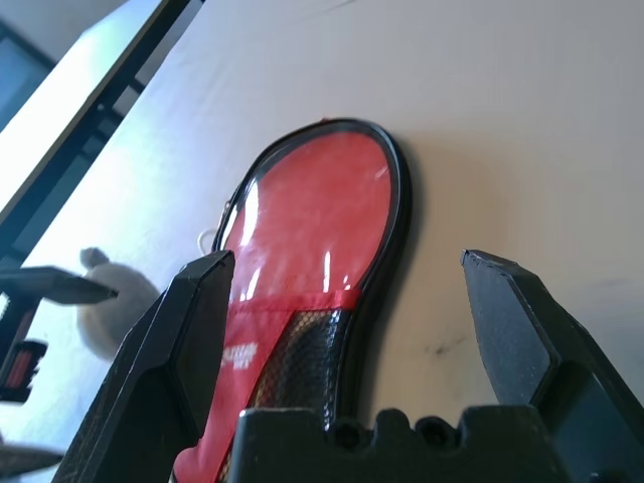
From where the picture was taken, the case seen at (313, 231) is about 28.2 cm away.
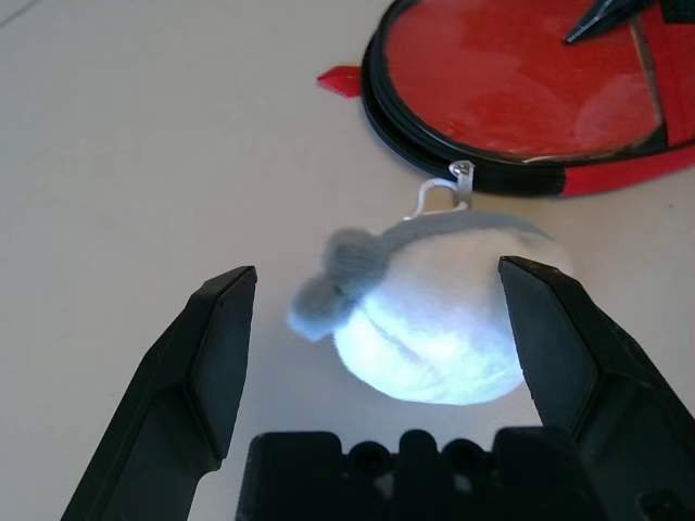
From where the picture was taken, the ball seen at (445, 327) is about 12.3 cm away.
